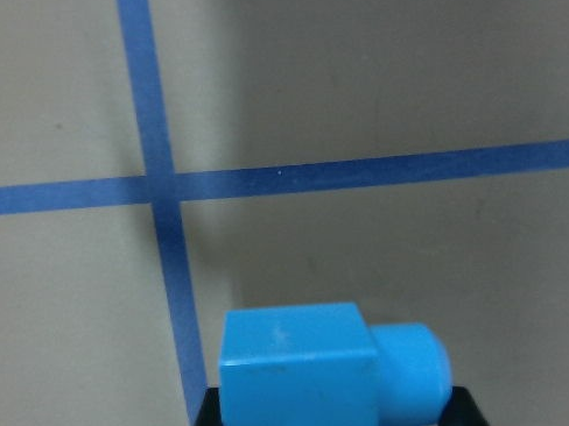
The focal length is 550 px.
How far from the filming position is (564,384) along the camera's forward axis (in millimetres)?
235

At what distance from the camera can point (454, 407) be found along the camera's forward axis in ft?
0.456

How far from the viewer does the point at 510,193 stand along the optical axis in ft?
0.677

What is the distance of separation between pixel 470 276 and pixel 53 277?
165 mm

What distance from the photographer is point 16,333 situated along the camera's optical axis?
225 mm

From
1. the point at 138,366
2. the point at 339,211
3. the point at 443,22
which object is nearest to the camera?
the point at 443,22

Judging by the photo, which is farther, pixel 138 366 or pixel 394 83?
pixel 138 366

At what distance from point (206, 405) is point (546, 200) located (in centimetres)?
14.8

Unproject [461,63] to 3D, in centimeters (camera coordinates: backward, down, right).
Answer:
(-19.1, -5.3, 6.3)

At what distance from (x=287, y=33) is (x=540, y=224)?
0.122 metres

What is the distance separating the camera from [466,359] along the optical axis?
9.06 inches

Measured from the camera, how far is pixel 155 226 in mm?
211

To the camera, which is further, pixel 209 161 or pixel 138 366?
pixel 138 366

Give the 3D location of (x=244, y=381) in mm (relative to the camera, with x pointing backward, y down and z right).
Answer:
(-133, 41, -10)

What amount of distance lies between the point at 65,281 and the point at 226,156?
8.2 cm

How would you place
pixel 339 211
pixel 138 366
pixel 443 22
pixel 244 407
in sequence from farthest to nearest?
1. pixel 138 366
2. pixel 339 211
3. pixel 443 22
4. pixel 244 407

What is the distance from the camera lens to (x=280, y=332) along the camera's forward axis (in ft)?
0.478

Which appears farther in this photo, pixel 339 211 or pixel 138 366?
pixel 138 366

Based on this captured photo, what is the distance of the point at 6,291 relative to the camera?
21.9cm

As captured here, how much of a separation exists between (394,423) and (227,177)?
0.105 m

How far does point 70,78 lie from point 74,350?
11.0cm

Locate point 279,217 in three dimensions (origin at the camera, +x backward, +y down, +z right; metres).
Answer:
(-0.209, 0.002, -0.002)

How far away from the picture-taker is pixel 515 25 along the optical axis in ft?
0.613
